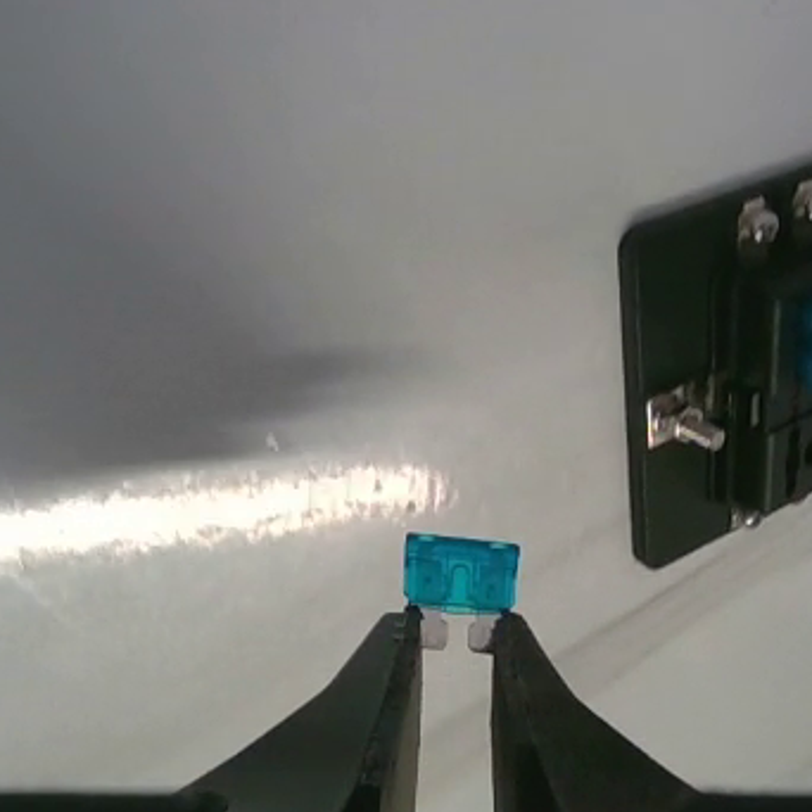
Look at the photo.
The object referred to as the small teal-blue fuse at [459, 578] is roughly 1.8 cm long.
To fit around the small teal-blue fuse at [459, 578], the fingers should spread 1.2 cm.
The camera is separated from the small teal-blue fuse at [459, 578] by 15.0 cm.
